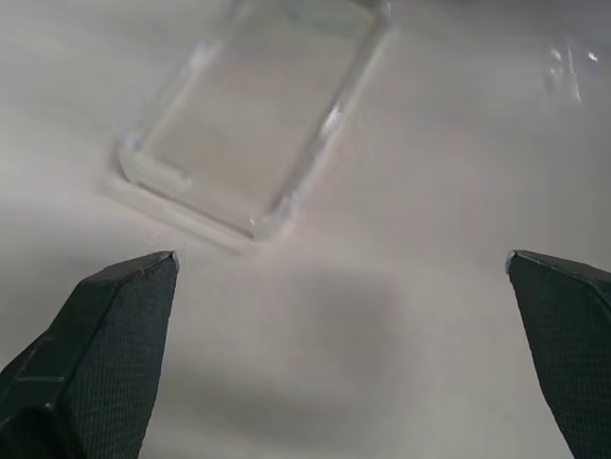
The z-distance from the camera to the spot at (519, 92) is 189 millimeters.
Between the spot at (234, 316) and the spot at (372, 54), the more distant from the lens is the spot at (372, 54).
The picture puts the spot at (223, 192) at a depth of 155 millimeters.
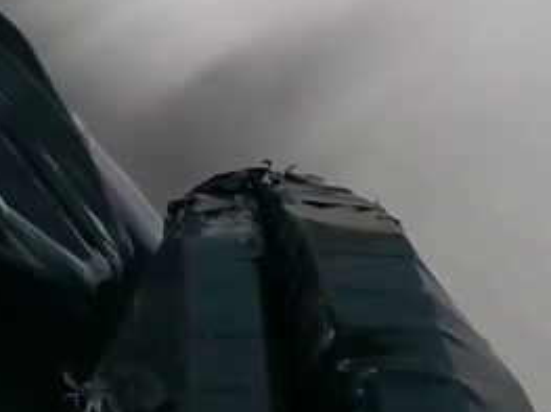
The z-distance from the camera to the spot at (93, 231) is 113 millimeters.
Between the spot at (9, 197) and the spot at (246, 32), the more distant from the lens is the spot at (246, 32).
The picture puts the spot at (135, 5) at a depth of 236 millimeters.
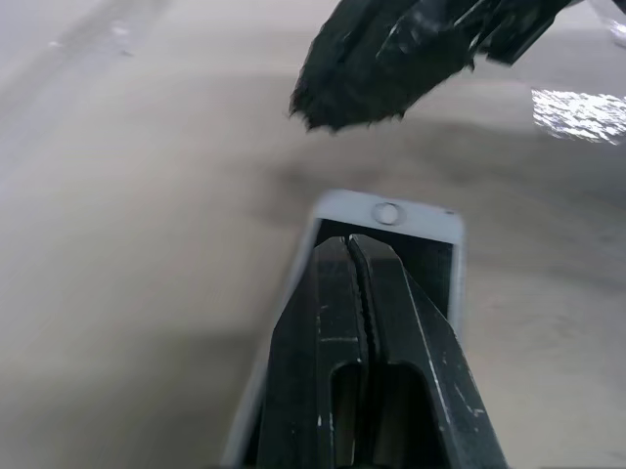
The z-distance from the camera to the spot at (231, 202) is 155 millimeters.
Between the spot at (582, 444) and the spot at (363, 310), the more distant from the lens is the spot at (582, 444).
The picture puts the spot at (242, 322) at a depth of 122 millimeters.
